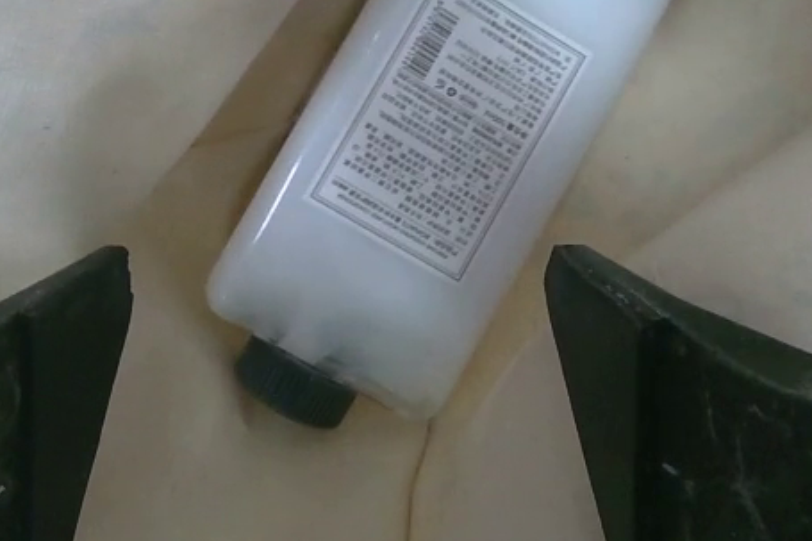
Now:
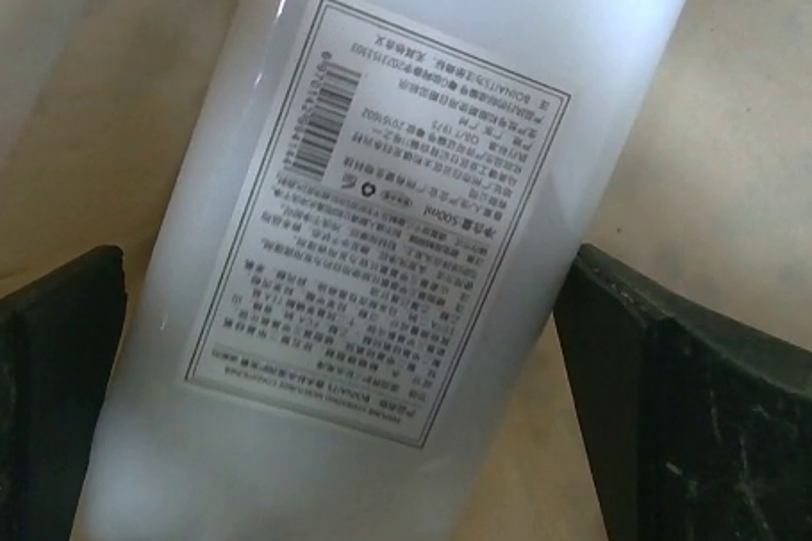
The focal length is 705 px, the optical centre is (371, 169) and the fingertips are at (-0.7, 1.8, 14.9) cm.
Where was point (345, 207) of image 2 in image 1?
[435, 100]
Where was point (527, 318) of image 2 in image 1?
[541, 199]
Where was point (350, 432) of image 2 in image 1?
[411, 259]
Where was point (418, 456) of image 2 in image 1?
[455, 286]
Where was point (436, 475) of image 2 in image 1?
[464, 305]
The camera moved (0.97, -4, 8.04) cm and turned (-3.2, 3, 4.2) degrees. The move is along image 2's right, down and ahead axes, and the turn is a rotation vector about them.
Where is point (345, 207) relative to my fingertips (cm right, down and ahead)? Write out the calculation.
Same point in image 1: (435, 100)
Lens distortion: small
Without the rotation = (435, 100) rotated by (3.2, -3, -4.2) degrees = (392, 57)
Disparity in y = 57 - 207 = -150 px
Pixels from centre = 57 - 169 = -112 px
Depth = (focal length * move down - pixels from centre * move ahead) / disparity = (705 * (-4) - (-112) * 8.04) / (-150) = (-2820 - (-900.48)) / (-150) = -1919.52 / (-150) = 12.8 cm
Right of the camera = (x - centre x) * depth / focal length = (345 - 371) * 12.8 / 705 = -0.5 cm
Down from the camera = (y - centre y) * depth / focal length = (207 - 169) * 12.8 / 705 = 0.7 cm
From the fingertips = (right, down, depth) - fingertips = (-0.5, 0.7, 12.8) - (-0.7, 1.8, 14.9) = (0.2, -1.1, -2.1) cm
Between the fingers? no
